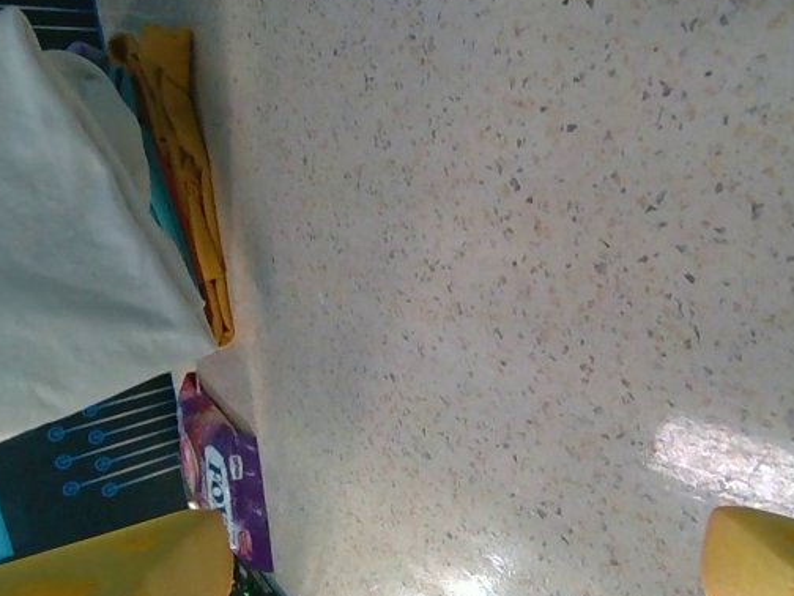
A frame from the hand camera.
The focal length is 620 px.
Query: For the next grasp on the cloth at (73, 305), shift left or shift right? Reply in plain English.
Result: Left for the cloth at (73, 305).
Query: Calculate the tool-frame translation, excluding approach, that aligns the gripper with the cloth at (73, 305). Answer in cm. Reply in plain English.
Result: It's 21.2 cm left and 7.3 cm down.
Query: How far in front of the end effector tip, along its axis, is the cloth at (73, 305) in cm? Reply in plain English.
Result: 23.3 cm from the fingertips.
